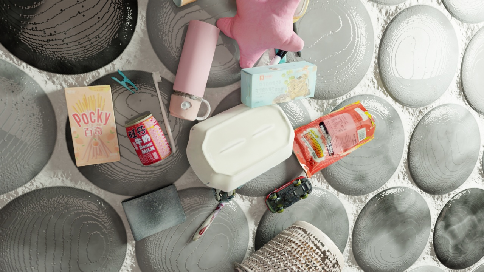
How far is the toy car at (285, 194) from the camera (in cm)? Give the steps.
Edges: (267, 207), (310, 181)
Physical size across the line of sight ~ 12.2 cm
Size in pixels = sqrt((310 - 267)**2 + (207 - 181)**2) = 50 px
Focal length ~ 350 px
Depth = focal length * physical size / size in pixels = 350 * 12.2 / 50 = 85.4 cm
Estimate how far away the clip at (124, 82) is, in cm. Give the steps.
Edges: (117, 69), (137, 90)
Physical size across the line of sight ~ 5.8 cm
Size in pixels = sqrt((137 - 117)**2 + (90 - 69)**2) = 29 px
Depth = focal length * physical size / size in pixels = 350 * 5.8 / 29 = 70.0 cm
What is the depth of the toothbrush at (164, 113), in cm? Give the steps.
Edges: (155, 71), (175, 152)
Physical size across the line of sight ~ 17.9 cm
Size in pixels = sqrt((175 - 155)**2 + (152 - 71)**2) = 83 px
Depth = focal length * physical size / size in pixels = 350 * 17.9 / 83 = 75.5 cm
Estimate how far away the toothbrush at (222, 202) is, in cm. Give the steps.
Edges: (234, 189), (192, 240)
Physical size across the line of sight ~ 15.5 cm
Size in pixels = sqrt((234 - 192)**2 + (240 - 189)**2) = 66 px
Depth = focal length * physical size / size in pixels = 350 * 15.5 / 66 = 82.2 cm
